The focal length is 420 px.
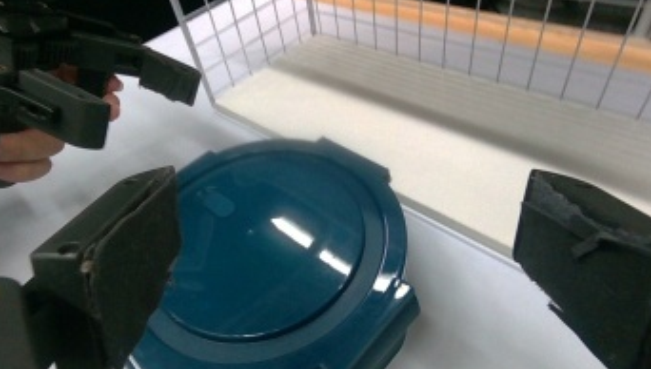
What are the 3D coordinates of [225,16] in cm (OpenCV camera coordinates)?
(-14.3, -24.0, 57.5)

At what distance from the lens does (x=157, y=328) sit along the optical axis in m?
0.18

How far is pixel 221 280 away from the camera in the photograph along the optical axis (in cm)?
18.9

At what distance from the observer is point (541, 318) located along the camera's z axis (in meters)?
0.23

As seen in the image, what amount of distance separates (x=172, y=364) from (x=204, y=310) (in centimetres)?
2.4

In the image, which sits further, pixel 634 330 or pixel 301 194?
pixel 301 194

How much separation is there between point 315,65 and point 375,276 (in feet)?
0.94

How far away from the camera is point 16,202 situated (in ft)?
1.14

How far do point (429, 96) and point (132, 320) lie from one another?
326 millimetres

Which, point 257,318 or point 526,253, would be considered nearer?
point 526,253

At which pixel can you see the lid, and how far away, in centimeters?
[275,248], 19.8 centimeters

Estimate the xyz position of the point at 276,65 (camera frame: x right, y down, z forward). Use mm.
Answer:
(-51, -125, 427)

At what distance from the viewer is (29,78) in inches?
6.81

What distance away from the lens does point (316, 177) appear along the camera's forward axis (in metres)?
0.23

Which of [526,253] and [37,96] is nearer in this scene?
[526,253]

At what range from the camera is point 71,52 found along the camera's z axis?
0.764 feet

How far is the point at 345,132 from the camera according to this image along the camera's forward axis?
0.34m

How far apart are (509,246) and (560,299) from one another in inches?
6.85
